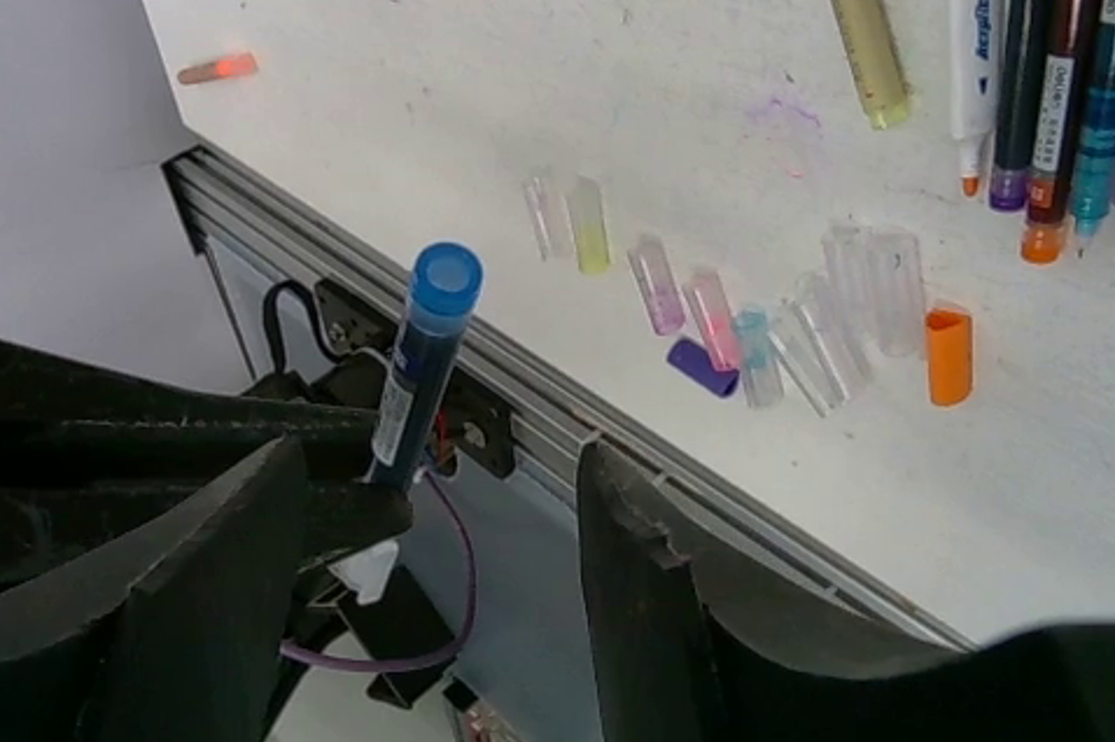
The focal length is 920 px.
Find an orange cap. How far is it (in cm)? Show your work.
Position in the image: (948, 327)
Edge pixels: (949, 309), (949, 404)
Span in the image = 404 − 309 = 95 px
Real span ≈ 3.2 cm
Depth = focal length × real span ÷ span in the image = 920 × 3.2 ÷ 95 = 31.0 cm
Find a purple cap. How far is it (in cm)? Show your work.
Position in the image: (689, 358)
Edge pixels: (672, 346), (734, 388)
Span in the image = √((734 − 672)² + (388 − 346)²) = 75 px
Real span ≈ 3.1 cm
Depth = focal length × real span ÷ span in the image = 920 × 3.1 ÷ 75 = 38.0 cm
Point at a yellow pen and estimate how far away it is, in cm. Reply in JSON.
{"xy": [859, 8], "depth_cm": 24.9}
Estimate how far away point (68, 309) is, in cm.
78.4
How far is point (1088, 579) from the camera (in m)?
0.300
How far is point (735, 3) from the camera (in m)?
0.288
